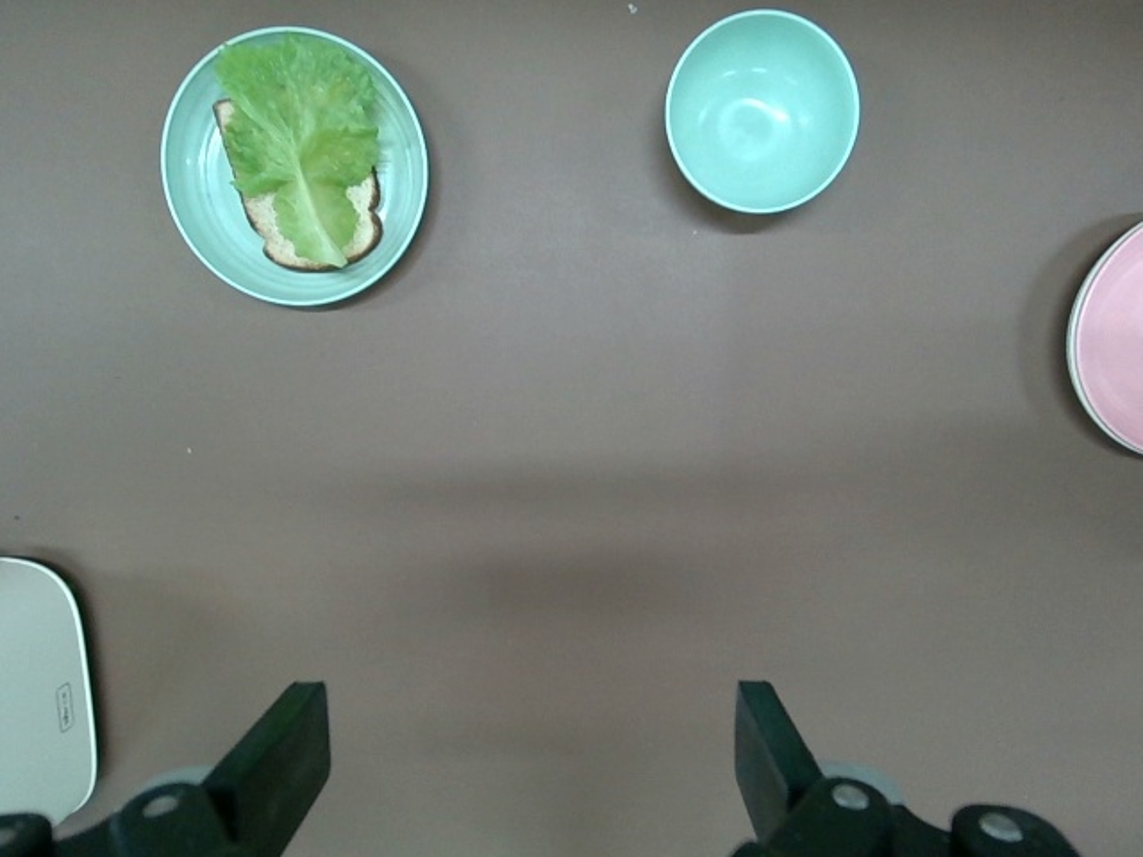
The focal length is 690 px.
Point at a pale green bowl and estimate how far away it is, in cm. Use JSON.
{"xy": [763, 111], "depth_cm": 51.4}
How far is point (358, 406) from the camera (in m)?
0.563
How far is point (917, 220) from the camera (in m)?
0.536
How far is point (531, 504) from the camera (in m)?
0.572
